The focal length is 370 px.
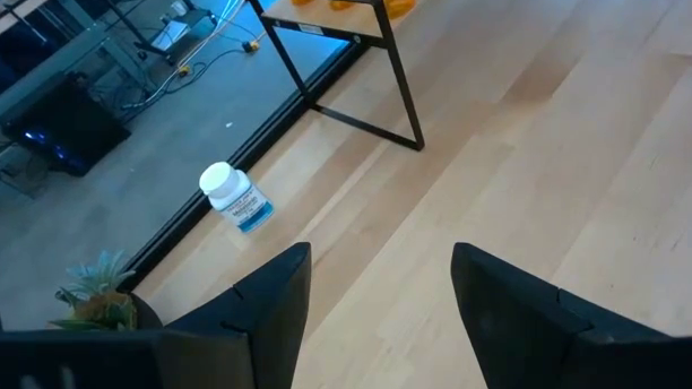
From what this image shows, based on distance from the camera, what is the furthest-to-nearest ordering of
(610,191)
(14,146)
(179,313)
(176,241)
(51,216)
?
(14,146) → (51,216) → (176,241) → (179,313) → (610,191)

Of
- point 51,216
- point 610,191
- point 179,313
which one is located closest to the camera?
point 610,191

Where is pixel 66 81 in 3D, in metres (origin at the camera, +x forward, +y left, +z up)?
(2.320, 1.780, 0.715)

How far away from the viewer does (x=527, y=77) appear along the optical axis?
1.408 feet

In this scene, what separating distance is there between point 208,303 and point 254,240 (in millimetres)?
378

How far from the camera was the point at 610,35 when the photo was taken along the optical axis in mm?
421

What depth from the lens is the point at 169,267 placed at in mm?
462

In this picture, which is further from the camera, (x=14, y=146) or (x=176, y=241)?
(x=14, y=146)

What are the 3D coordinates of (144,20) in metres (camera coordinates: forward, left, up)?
(3.208, 1.769, 1.519)

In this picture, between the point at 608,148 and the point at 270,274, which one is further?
the point at 608,148

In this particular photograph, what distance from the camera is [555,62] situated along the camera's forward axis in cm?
42.7

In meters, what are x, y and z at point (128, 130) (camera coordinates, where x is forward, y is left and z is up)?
(2.651, 1.581, 0.463)

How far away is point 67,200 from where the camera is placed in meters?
2.40

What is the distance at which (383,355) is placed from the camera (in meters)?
0.31

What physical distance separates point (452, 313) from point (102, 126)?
113.96 inches

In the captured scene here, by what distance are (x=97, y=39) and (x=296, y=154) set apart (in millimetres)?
2904

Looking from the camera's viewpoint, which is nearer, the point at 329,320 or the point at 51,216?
the point at 329,320

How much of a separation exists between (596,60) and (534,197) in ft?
0.65

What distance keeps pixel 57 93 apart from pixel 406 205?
2.78 meters

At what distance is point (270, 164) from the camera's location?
0.51 m

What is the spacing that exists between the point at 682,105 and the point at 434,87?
0.25m

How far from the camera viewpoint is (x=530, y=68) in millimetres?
435

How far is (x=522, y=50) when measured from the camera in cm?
45.8
